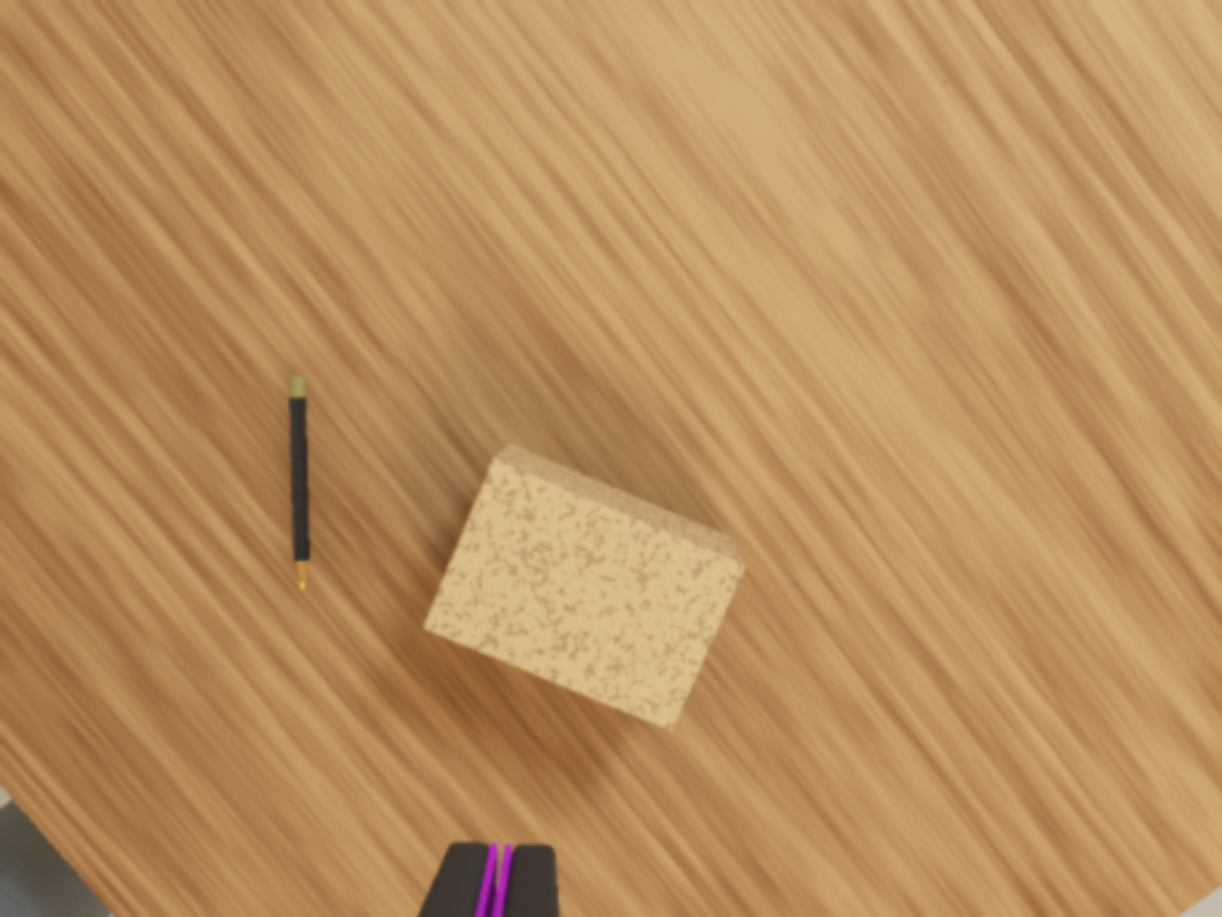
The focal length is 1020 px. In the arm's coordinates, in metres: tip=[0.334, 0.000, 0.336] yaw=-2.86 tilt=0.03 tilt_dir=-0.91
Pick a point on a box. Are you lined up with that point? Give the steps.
Box: pixel (585, 586)
Spot straight below the gripper: (576, 537)
Gap right in the picture: about 0.004 m
Gap up in the picture: about -0.018 m
Picture right, in the arm's axes = (cos(yaw), sin(yaw)) = (cos(-2.86), sin(-2.86)) = (-0.961, -0.278)
Picture up, in the arm's axes = (-sin(yaw), cos(yaw)) = (0.278, -0.961)
Move = gap right * picture right + gap up * picture up = 0.004 * (-0.961, -0.278) + (-0.018) * (0.278, -0.961) = (-0.009, 0.016) m
Goal = tip + move = (0.334, 0.000) + (-0.009, 0.016) = (0.325, 0.016) m
Length of the move = sqrt((-0.009)^2 + 0.016^2) = 0.018 m
Lined up (within 0.02 m)? 0.018 < 0.02, so yes
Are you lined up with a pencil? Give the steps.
Pencil: pixel (299, 476)
Spot straight below the gripper: (576, 537)
Gap right in the picture: about -0.118 m
Gap up in the picture: about 0.011 m
Picture right, in the arm's axes = (cos(yaw), sin(yaw)) = (cos(-2.86), sin(-2.86)) = (-0.961, -0.278)
Picture up, in the arm's axes = (-sin(yaw), cos(yaw)) = (0.278, -0.961)
Move = gap right * picture right + gap up * picture up = -0.118 * (-0.961, -0.278) + 0.011 * (0.278, -0.961) = (0.116, 0.022) m
Goal = tip + move = (0.334, 0.000) + (0.116, 0.022) = (0.450, 0.022) m
Length of the move = sqrt(0.116^2 + 0.022^2) = 0.118 m
Lined up (within 0.02 m)? 0.118 >= 0.02, so no
